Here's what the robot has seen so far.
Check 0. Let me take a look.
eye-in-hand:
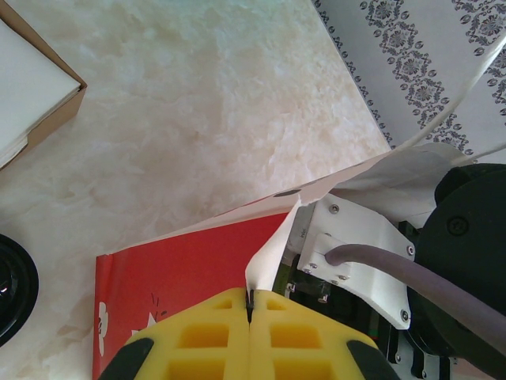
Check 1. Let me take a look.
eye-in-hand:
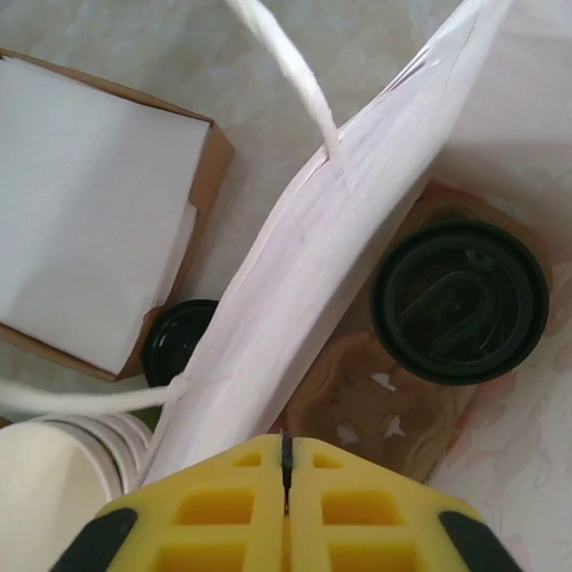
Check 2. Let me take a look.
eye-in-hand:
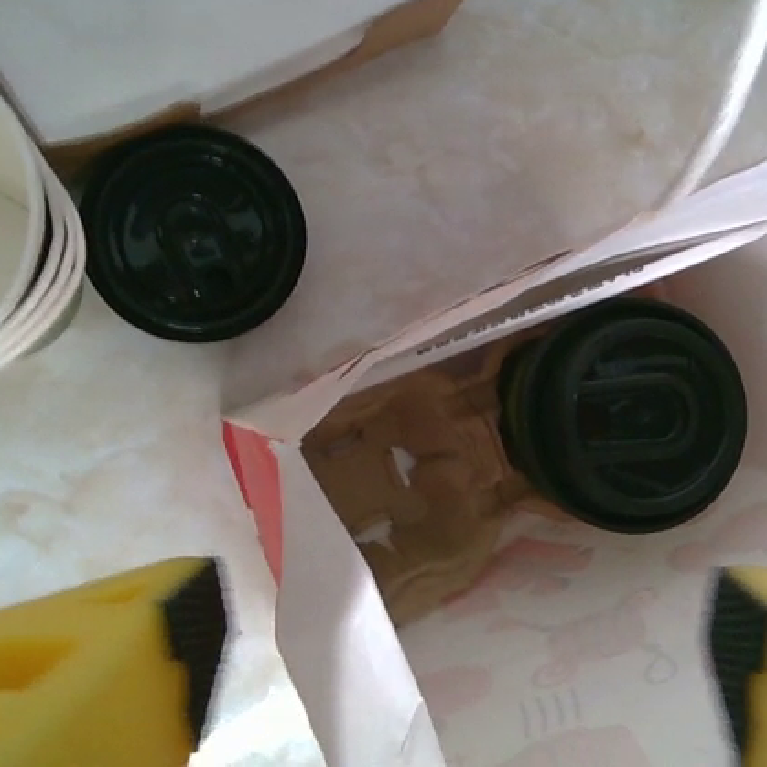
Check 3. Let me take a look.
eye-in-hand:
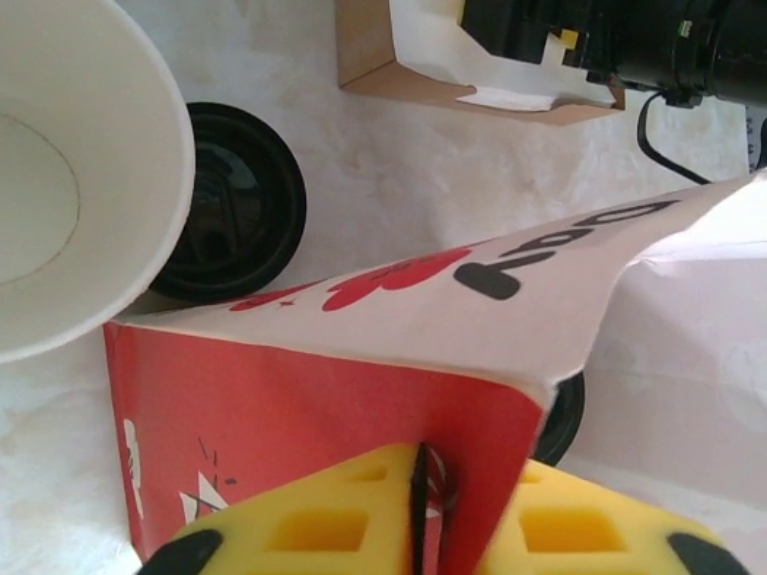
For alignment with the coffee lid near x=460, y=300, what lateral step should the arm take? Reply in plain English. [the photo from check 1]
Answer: The lateral move that lines the hand up with the coffee lid near x=460, y=300 is 0.089 m right.
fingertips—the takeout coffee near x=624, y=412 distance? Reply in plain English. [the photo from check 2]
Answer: Measured from the fingertips, the takeout coffee near x=624, y=412 is 0.180 m away.
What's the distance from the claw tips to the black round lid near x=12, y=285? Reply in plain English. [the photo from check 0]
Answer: From the end effector fingertips to the black round lid near x=12, y=285 it is 0.220 m.
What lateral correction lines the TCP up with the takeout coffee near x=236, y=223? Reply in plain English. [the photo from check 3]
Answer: To line the gripper up with the takeout coffee near x=236, y=223, it needs to move 0.101 m left.
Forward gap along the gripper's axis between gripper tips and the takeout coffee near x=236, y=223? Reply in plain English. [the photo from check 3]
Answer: The forward offset of the takeout coffee near x=236, y=223 from the gripper's fingertips along the tool axis is 0.189 m.
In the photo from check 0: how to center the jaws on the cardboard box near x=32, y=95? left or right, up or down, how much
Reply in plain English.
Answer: To line the gripper up with the cardboard box near x=32, y=95, it should move 0.168 m left and 0.035 m up.
